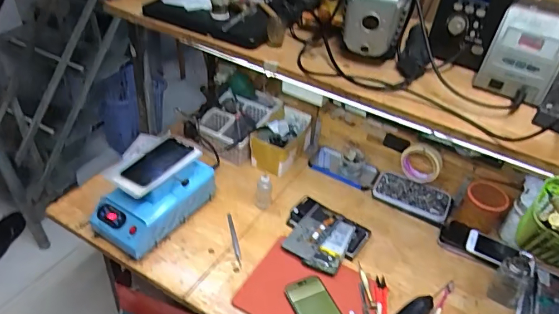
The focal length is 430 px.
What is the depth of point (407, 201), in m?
1.044
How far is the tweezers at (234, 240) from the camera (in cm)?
95.2
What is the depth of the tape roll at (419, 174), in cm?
103.7
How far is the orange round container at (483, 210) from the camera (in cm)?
98.0
